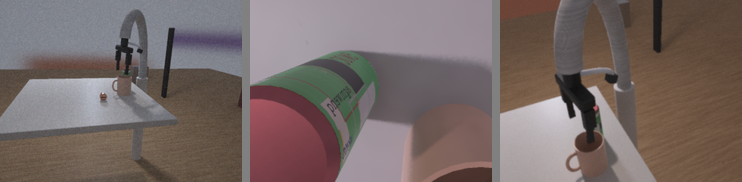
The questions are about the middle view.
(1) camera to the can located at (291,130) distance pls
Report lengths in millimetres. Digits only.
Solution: 111
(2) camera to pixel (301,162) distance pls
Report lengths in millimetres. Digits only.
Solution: 114
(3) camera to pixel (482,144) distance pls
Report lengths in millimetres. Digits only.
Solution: 156
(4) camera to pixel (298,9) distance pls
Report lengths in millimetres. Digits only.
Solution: 237
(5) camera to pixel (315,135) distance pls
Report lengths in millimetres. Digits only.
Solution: 110
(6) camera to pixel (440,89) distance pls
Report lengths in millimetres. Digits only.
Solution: 234
